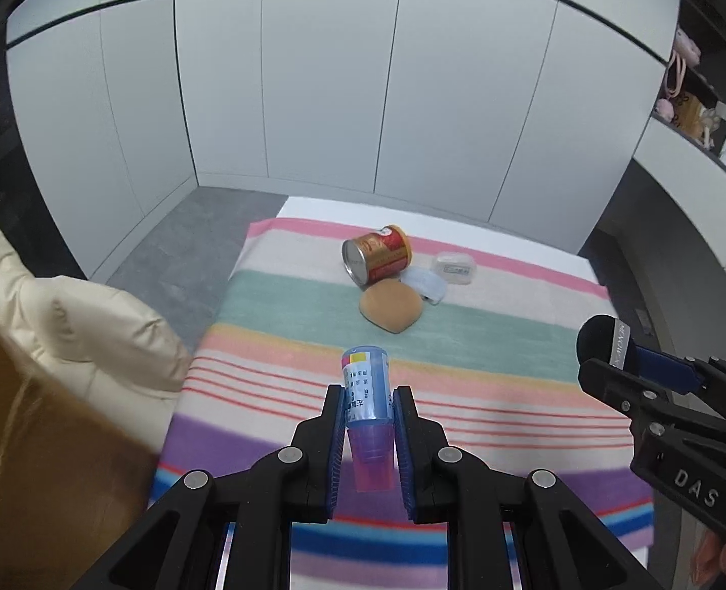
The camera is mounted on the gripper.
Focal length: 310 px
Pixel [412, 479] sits 6.7 centimetres from the camera.
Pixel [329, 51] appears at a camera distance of 79.3 centimetres.
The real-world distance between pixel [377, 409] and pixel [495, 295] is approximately 31.4 centimetres.
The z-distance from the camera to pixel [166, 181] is 110.7 centimetres.
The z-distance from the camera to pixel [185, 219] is 115.4 centimetres.
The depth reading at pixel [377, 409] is 10.6 centimetres.
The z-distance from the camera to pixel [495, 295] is 37.1 centimetres.
